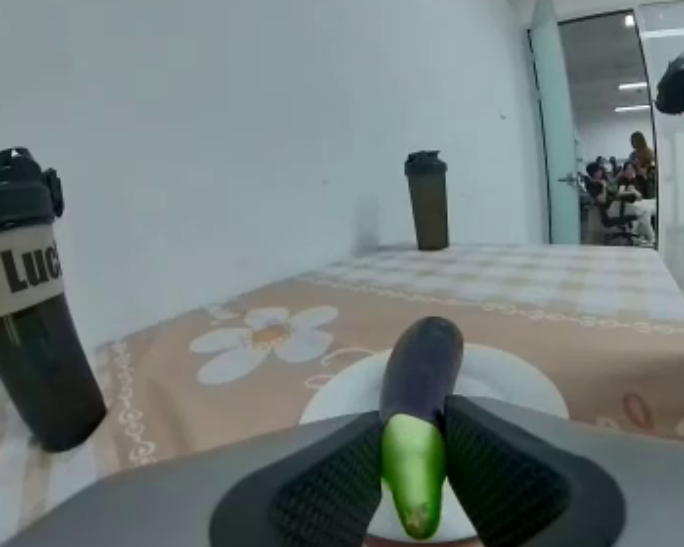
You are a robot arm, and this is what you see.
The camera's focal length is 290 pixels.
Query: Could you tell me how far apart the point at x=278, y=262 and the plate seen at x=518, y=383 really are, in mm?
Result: Straight line: 501mm.
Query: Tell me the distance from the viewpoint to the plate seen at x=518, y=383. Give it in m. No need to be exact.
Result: It's roughly 0.17m from the lens.
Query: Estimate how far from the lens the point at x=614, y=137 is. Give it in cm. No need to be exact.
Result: That's 186cm.
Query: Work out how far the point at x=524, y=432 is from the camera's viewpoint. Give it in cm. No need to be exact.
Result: Estimated at 7cm.
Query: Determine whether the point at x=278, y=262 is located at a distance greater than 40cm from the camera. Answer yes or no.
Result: yes
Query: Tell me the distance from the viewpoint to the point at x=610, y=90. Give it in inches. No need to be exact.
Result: I'd estimate 67in.
